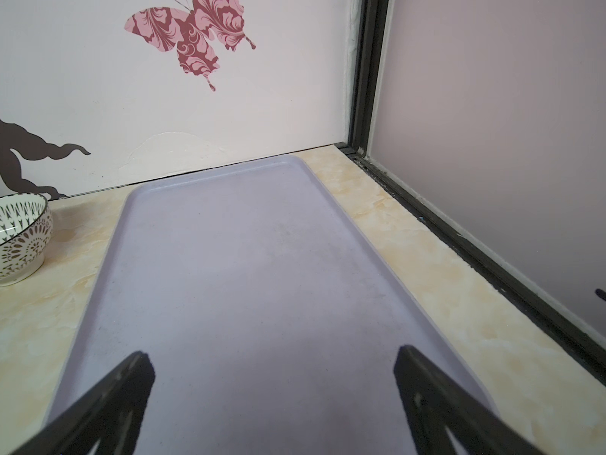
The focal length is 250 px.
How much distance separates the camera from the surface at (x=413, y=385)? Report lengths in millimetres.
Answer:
Its depth is about 92 mm.
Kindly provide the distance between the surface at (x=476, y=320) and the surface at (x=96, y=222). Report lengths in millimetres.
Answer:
About 459 mm.
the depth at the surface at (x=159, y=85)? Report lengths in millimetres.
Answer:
387 mm or so.
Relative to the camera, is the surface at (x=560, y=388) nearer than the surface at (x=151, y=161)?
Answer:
yes
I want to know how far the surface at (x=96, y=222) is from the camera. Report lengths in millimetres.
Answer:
The camera is 336 mm from the surface at (x=96, y=222).
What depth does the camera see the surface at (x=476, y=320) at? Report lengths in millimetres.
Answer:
It's 231 mm away.
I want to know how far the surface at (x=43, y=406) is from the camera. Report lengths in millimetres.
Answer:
Estimated at 165 mm.
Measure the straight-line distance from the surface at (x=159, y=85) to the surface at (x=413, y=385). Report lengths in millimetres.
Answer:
Roughly 481 mm in a straight line.
